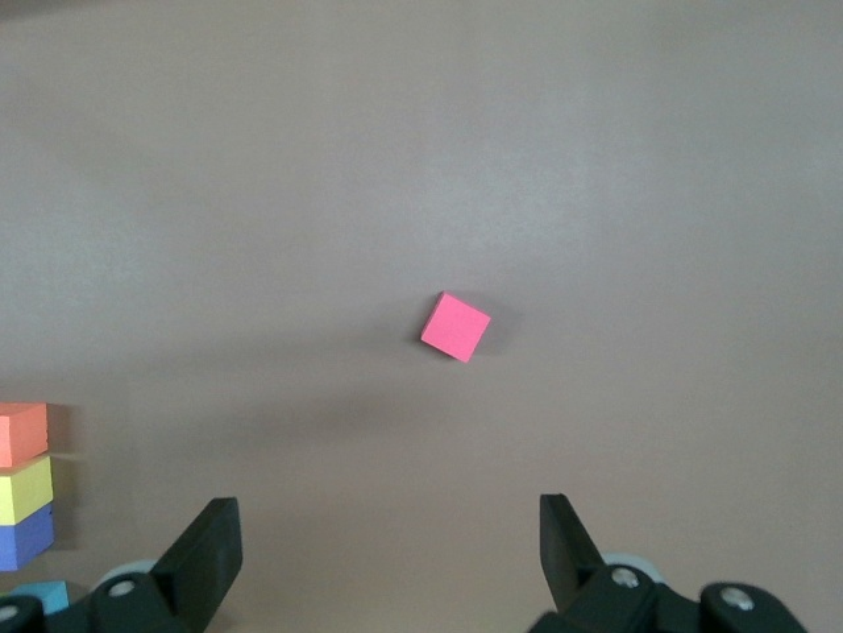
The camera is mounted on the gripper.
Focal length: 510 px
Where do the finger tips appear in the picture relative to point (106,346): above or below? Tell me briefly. The finger tips appear below point (106,346) in the picture.
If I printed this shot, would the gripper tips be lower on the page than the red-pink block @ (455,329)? Yes.
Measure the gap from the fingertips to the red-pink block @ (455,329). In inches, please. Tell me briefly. About 16.7 inches.
